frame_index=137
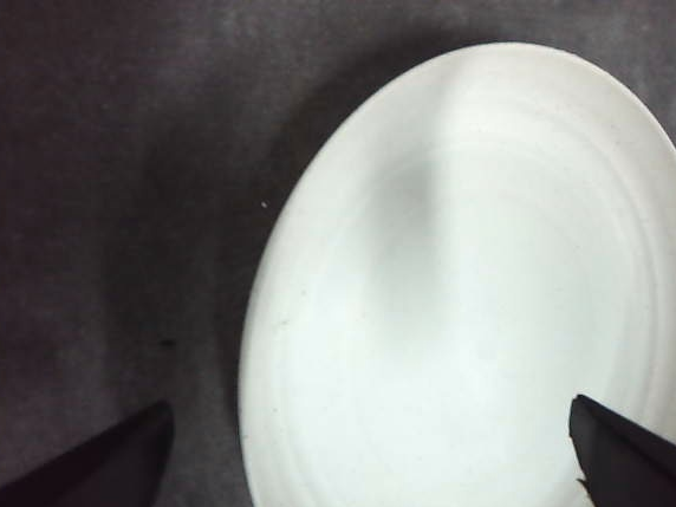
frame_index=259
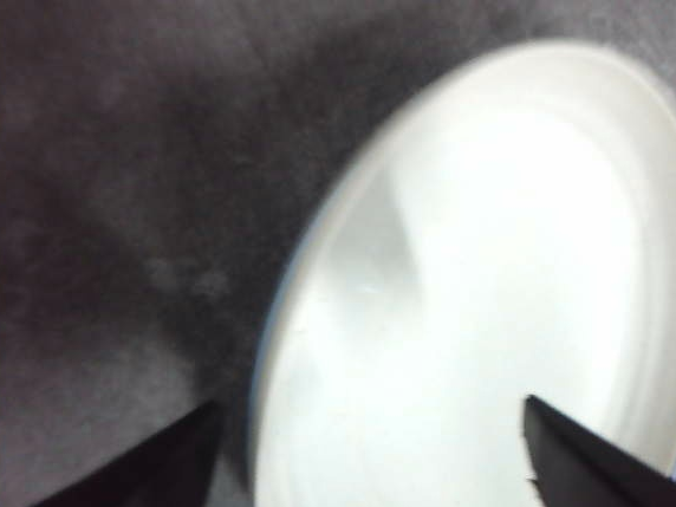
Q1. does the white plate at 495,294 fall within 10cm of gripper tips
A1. Yes

